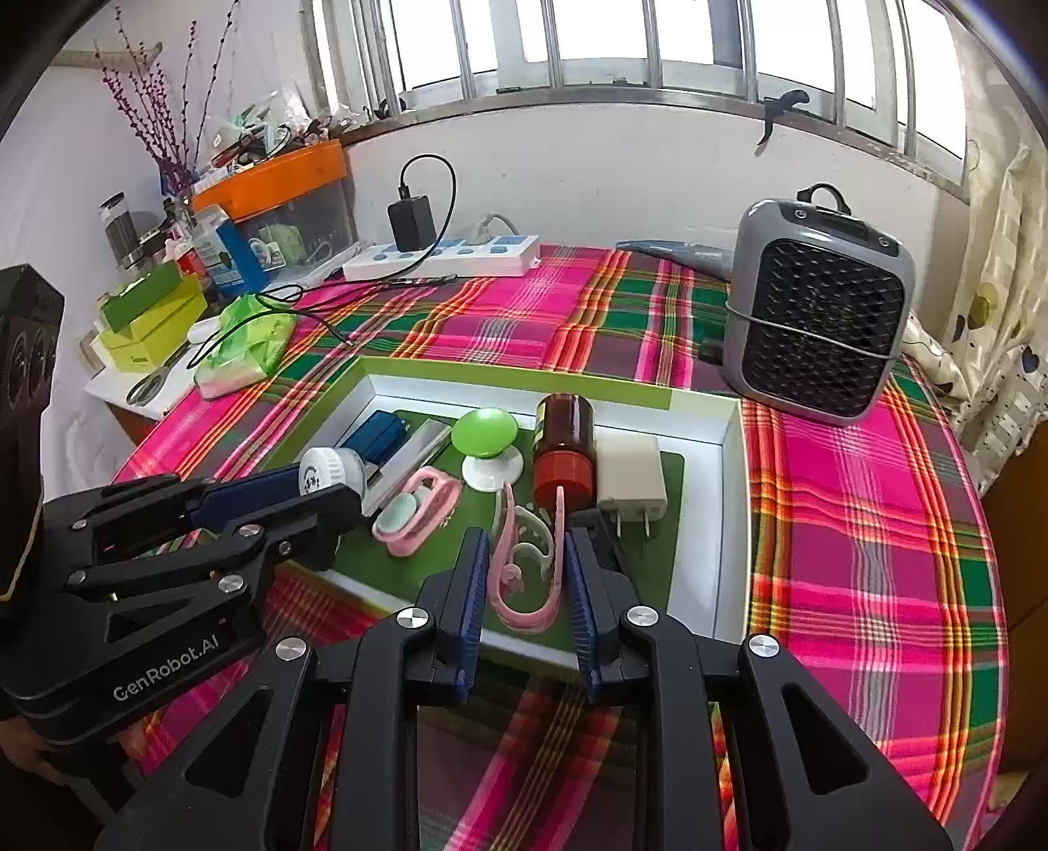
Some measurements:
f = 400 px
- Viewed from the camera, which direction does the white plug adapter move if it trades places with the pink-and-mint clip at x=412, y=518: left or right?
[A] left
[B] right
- A
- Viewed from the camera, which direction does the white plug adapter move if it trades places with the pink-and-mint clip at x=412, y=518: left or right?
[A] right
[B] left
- B
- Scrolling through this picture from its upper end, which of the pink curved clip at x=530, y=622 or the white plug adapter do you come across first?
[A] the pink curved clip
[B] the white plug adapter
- B
